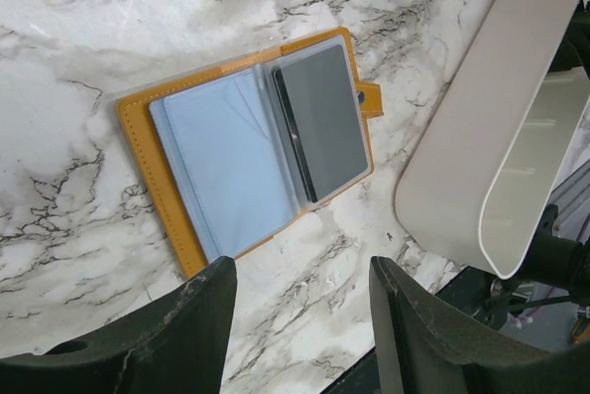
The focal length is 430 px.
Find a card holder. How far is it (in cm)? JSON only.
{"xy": [211, 134], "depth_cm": 21.9}
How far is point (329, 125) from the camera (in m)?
0.269
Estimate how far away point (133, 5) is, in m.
0.191
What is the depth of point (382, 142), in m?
0.329
